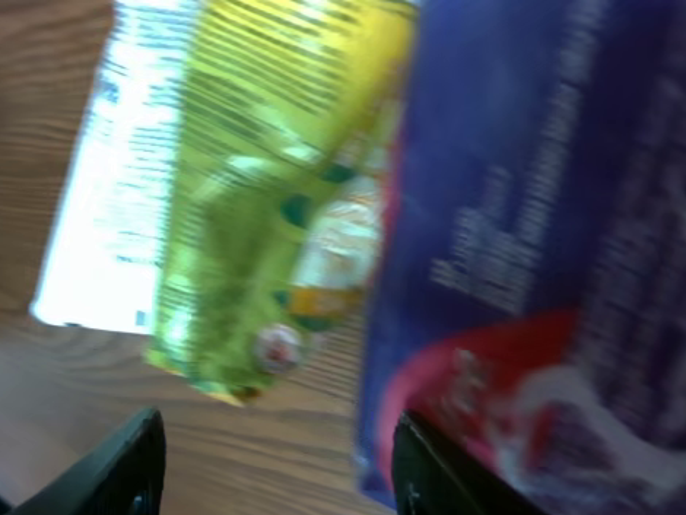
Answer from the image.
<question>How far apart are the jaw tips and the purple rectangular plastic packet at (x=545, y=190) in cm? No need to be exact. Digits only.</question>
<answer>7</answer>
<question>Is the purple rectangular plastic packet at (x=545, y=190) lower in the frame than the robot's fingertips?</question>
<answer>no</answer>
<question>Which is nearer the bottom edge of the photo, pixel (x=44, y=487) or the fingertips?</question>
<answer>pixel (x=44, y=487)</answer>
